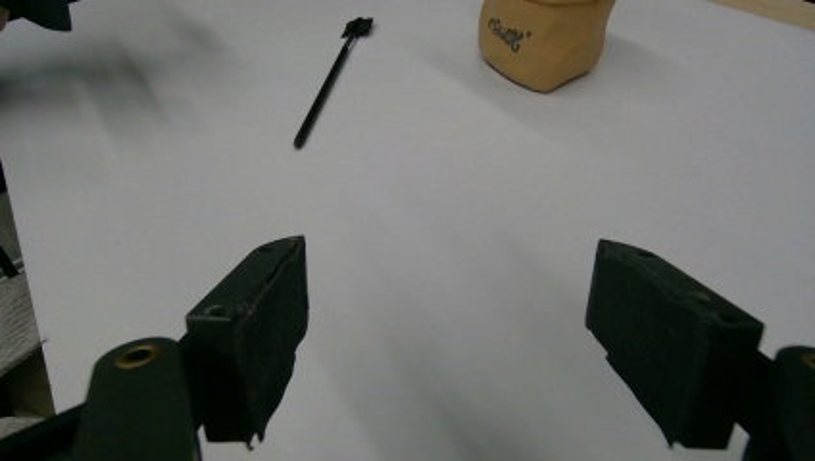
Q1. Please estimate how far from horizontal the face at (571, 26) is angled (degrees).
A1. 90

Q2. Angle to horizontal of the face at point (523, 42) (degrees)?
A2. 85

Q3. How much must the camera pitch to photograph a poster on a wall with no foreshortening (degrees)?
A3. 52

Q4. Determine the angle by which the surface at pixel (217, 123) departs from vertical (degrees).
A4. 90

